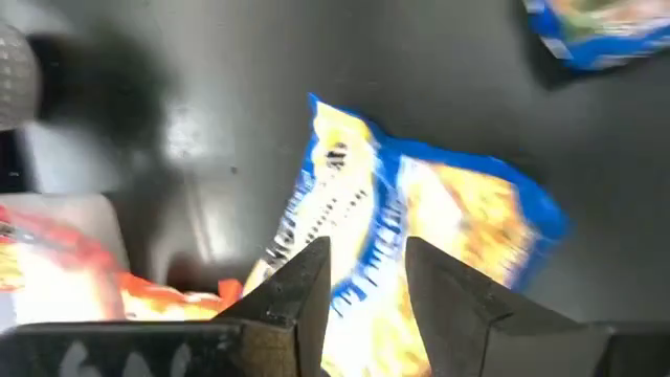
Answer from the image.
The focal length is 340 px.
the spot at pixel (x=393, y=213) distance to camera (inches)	5.9
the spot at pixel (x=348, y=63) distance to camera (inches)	7.0
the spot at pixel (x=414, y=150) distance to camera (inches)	6.1
